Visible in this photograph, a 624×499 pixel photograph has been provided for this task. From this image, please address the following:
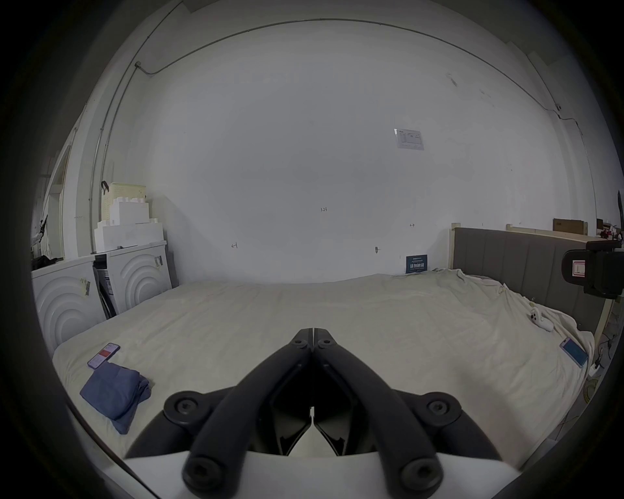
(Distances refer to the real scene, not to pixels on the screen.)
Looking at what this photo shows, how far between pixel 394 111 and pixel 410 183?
56.8 cm

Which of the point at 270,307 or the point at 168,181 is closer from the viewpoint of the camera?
the point at 270,307

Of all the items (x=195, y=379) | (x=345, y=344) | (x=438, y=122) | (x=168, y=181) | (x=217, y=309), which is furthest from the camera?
(x=168, y=181)

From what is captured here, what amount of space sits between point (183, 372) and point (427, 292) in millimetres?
996

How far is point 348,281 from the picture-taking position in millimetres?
1111

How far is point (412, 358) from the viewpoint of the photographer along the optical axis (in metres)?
0.388

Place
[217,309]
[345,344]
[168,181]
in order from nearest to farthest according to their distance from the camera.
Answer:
1. [345,344]
2. [217,309]
3. [168,181]

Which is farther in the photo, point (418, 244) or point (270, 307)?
point (418, 244)

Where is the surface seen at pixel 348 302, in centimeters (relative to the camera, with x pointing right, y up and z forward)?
(15.9, -23.2, 78.8)

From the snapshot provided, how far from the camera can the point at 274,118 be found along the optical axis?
1070mm

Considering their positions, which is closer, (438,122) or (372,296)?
(372,296)

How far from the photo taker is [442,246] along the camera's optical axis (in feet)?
3.719

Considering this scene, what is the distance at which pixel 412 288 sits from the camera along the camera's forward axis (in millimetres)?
829

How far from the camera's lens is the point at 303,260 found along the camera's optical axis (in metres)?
1.199

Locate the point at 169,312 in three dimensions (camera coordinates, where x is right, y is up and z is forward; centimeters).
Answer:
(-68.1, -29.6, 66.8)

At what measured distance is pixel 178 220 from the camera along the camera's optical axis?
1214 mm

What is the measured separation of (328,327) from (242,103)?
1.580 m

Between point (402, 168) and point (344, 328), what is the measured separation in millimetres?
1087

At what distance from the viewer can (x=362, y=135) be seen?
3.484ft

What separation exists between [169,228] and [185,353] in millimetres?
1241

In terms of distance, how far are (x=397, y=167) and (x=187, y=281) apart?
5.927 feet

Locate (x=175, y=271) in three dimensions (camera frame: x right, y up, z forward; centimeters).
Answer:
(-116.0, -18.1, 127.4)

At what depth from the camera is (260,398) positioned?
50mm
